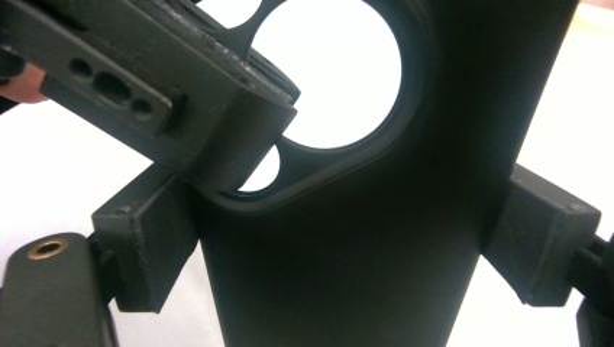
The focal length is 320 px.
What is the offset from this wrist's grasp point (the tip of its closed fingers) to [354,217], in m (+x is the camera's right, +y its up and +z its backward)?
(0.003, -0.005, 0.032)

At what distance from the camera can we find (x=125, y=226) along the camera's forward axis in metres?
0.065

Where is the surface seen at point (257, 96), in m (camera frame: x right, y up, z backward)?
(-0.009, 0.013, -0.055)

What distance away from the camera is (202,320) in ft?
0.640

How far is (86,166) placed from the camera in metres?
0.282

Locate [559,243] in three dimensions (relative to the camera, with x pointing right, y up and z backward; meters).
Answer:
(0.054, -0.015, -0.067)

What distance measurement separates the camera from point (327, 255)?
0.279ft

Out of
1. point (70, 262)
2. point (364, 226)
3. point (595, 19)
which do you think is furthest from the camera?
point (595, 19)

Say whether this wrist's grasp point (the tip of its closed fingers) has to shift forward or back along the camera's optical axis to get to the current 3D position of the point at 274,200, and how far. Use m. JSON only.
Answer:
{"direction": "back", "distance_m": 0.032}

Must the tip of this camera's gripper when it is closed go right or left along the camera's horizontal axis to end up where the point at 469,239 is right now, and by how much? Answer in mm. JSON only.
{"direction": "right", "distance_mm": 34}

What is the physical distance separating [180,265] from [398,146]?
0.063 m

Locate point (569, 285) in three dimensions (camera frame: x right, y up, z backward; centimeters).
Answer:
(6.0, -2.6, -7.1)

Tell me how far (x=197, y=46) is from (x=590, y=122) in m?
0.292

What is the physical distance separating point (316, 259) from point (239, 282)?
24mm

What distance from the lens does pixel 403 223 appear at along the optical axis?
0.080 metres

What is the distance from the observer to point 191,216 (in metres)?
0.087

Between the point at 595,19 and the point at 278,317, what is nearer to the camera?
the point at 278,317

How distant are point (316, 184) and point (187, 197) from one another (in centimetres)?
3.5

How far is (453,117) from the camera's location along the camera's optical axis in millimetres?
69

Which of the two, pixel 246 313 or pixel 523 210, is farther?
pixel 246 313

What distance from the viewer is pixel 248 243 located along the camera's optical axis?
0.279 ft

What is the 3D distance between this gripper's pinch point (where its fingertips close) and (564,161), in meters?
0.202

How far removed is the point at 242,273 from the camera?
0.089m

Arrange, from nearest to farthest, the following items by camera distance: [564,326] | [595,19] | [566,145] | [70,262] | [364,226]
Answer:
[70,262] < [364,226] < [564,326] < [566,145] < [595,19]

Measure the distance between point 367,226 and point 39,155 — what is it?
35.0cm

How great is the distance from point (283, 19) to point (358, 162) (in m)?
0.355

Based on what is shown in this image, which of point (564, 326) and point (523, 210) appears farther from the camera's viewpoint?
point (564, 326)
